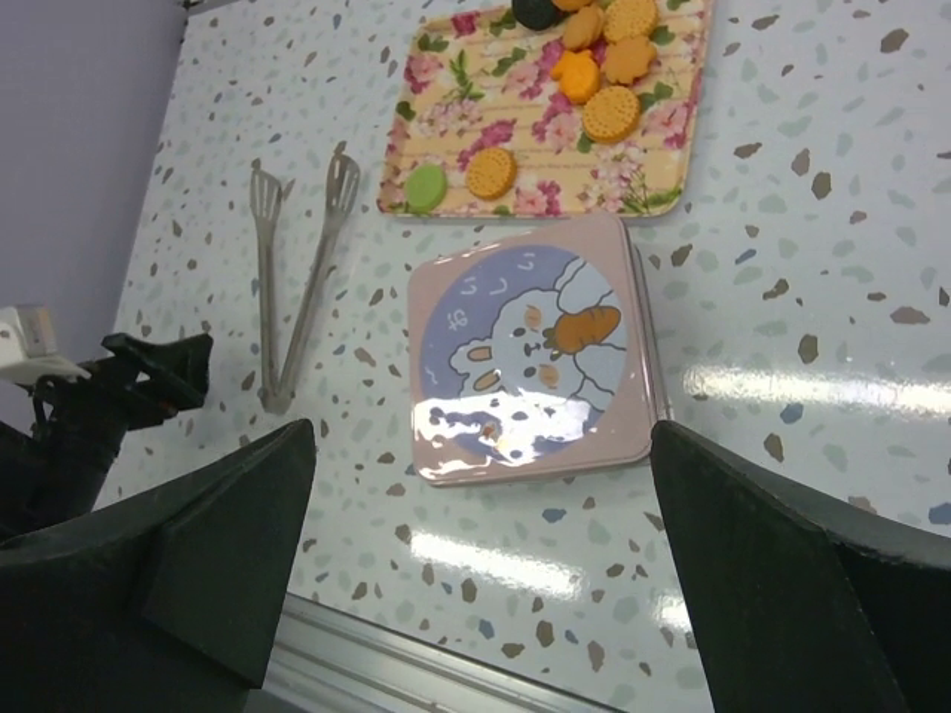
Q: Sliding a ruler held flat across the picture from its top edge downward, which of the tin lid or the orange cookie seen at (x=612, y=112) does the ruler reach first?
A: The orange cookie
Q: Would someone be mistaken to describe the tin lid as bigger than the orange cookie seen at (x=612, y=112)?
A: No
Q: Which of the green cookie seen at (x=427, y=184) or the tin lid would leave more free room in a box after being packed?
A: The green cookie
